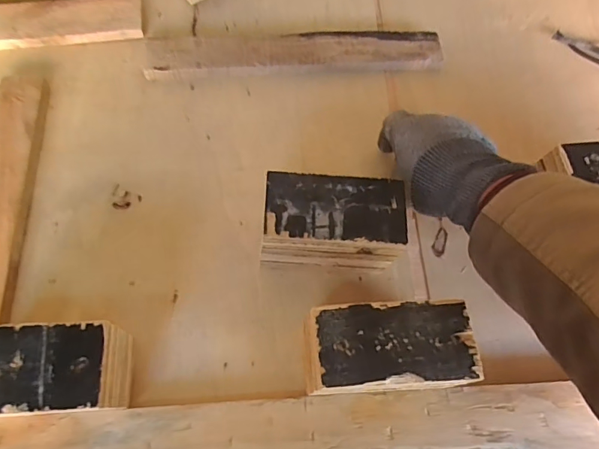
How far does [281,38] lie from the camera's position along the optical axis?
52.0cm

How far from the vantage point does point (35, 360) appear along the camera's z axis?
0.957ft

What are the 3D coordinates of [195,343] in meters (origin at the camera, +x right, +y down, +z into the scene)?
(-0.094, 0.107, 0.391)

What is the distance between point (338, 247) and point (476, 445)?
196mm

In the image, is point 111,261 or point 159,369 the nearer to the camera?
point 159,369

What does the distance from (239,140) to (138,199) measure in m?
0.126

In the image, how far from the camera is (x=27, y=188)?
0.426 m

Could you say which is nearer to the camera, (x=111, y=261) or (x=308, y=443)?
(x=308, y=443)

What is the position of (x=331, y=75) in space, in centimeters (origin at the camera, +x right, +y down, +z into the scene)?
(3.6, -17.1, 50.9)

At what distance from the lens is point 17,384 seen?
0.284 metres

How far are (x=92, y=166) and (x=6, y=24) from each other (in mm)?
221

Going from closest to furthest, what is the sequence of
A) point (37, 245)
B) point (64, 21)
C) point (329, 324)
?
point (329, 324) < point (37, 245) < point (64, 21)

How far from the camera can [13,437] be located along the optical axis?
0.334m

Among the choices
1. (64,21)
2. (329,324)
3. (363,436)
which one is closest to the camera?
(329,324)

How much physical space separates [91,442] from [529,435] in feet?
1.169

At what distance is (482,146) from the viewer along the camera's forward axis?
0.389 metres

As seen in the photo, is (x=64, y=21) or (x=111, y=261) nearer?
(x=111, y=261)

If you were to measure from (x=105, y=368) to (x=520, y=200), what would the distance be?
315mm

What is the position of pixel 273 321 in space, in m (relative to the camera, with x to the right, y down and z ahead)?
(-0.024, 0.089, 0.407)

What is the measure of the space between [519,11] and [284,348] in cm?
52.2

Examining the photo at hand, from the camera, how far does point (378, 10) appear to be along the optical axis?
1.883 ft

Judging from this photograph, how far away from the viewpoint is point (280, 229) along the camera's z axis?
13.90 inches

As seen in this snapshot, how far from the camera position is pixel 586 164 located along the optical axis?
1.346ft
